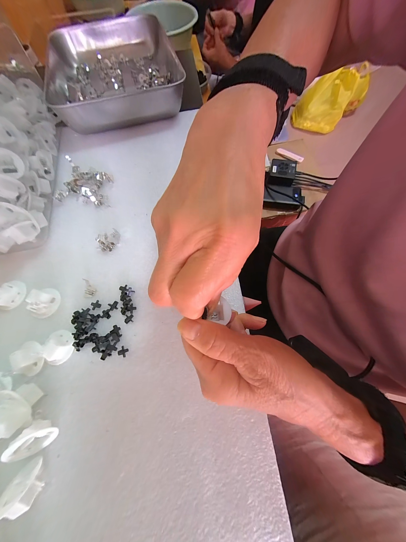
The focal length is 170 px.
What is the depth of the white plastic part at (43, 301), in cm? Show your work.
Opposite edges: (25, 301), (60, 301)
True size ≈ 3.9 cm
Size in pixels = 60 - 25 = 35 px
Depth = focal length * true size / size in pixels = 170 * 3.9 / 35 = 18.9 cm
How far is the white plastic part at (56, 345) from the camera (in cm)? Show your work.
Opposite edges: (59, 330), (59, 365)
True size ≈ 3.5 cm
Size in pixels = 365 - 330 = 35 px
Depth = focal length * true size / size in pixels = 170 * 3.5 / 35 = 17.0 cm
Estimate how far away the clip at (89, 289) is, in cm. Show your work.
Opposite edges: (86, 279), (87, 297)
True size ≈ 2.1 cm
Size in pixels = sqrt((87 - 86)^2 + (297 - 279)^2) = 18 px
Depth = focal length * true size / size in pixels = 170 * 2.1 / 18 = 19.8 cm
